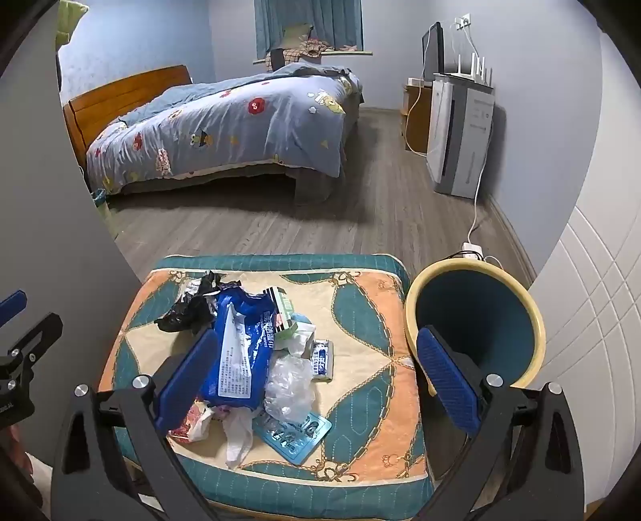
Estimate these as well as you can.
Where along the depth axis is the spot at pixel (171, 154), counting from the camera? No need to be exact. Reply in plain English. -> Relative to the camera, the spot at pixel (171, 154) sits at a depth of 102 cm.
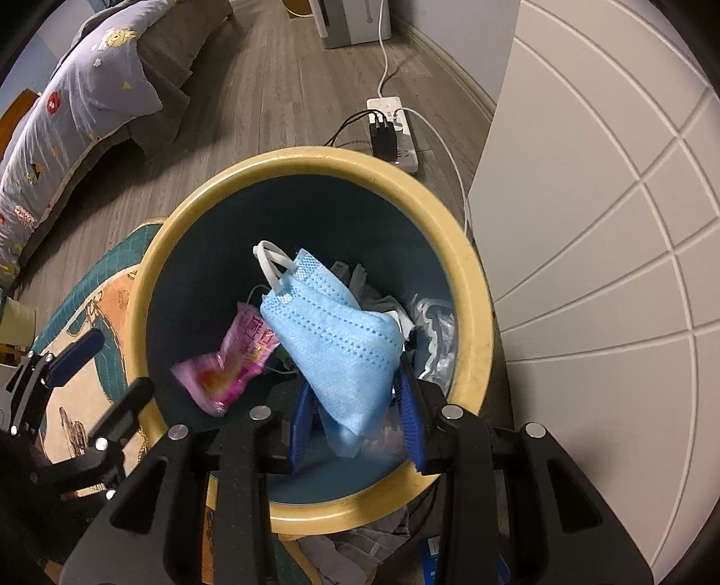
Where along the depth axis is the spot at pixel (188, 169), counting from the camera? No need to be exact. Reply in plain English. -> Relative to the camera, the spot at pixel (188, 169) sits at a depth of 57 cm.
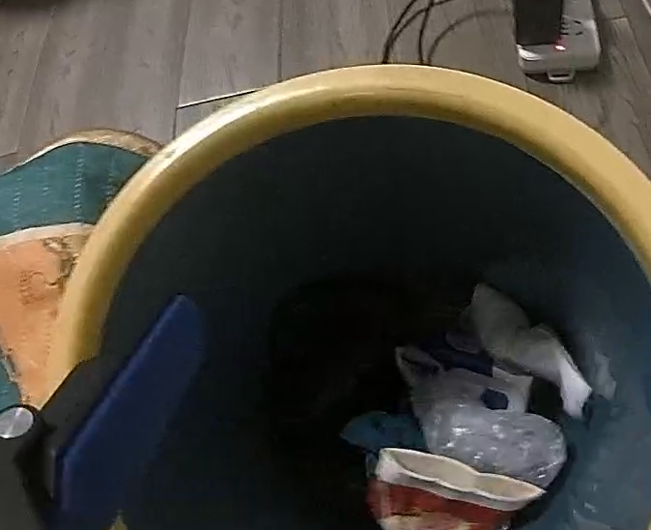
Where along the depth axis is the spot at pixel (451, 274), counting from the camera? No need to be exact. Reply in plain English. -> Relative to the camera, the spot at pixel (451, 274) sits at a depth of 39 cm.
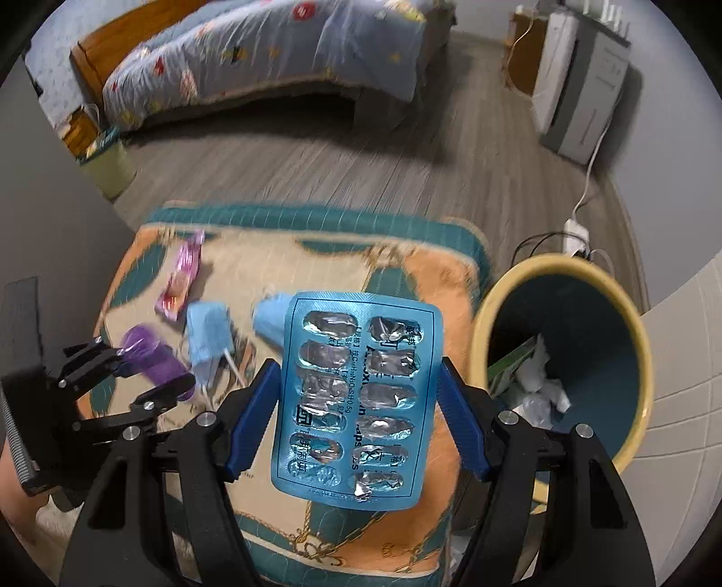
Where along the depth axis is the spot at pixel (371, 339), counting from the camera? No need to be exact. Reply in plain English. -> Relative to the camera, the spot at pixel (371, 339) sits at a depth of 11 cm.
